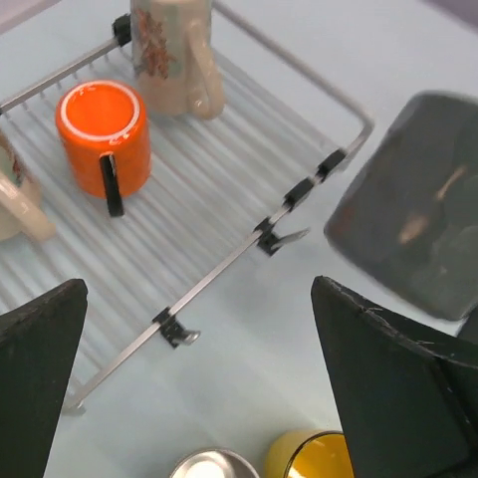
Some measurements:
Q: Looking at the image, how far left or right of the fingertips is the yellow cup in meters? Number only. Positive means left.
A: -0.078
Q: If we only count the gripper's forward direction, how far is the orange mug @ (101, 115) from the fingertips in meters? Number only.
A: 0.225
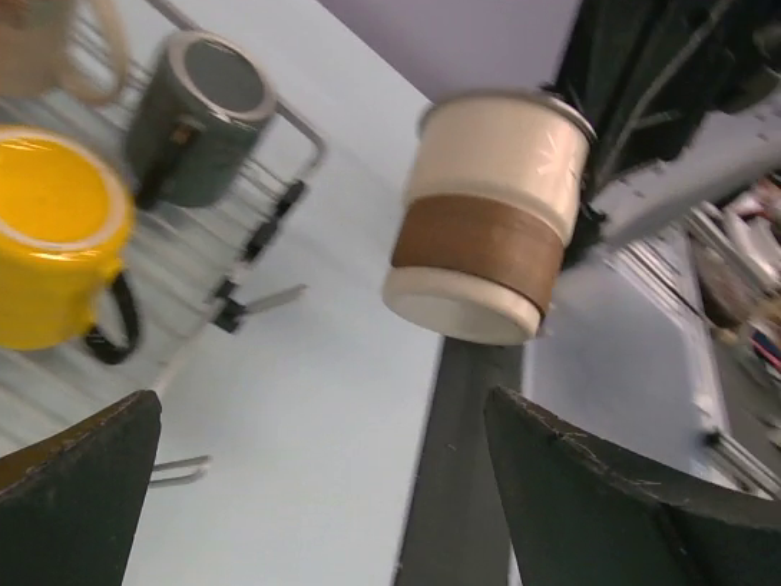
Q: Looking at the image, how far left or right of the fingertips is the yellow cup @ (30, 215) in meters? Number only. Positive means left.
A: +0.132
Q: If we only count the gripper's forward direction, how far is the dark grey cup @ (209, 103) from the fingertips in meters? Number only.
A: 0.251
